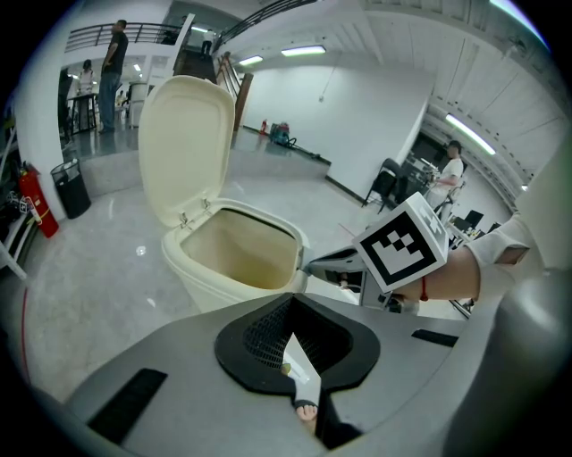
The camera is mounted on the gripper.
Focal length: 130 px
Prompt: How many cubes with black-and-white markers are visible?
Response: Just one

Prompt: Which lies at the greater depth: pixel x=257, y=192 or pixel x=182, y=211? Answer in a sentence.
Response: Comparing pixel x=257, y=192 with pixel x=182, y=211, the object at greater depth is pixel x=257, y=192.

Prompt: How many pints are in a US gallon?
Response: There are 8 US pints in a US gallon.

Prompt: Tell me if pixel x=273, y=176 is farther away than pixel x=366, y=294.
Response: yep

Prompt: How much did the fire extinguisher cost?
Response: I can't tell its price from the photo.

Prompt: So how far away from us is pixel x=358, y=163 in this picture? Tell me briefly.
Response: The depth of pixel x=358, y=163 is 2.197 m.

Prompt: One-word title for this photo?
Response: Workspace

Prompt: How far off is the bin near x=201, y=269 from whoever took this picture? Answer in a sentence.
Response: Looking through the camera, the bin near x=201, y=269 is about 0.170 m away.

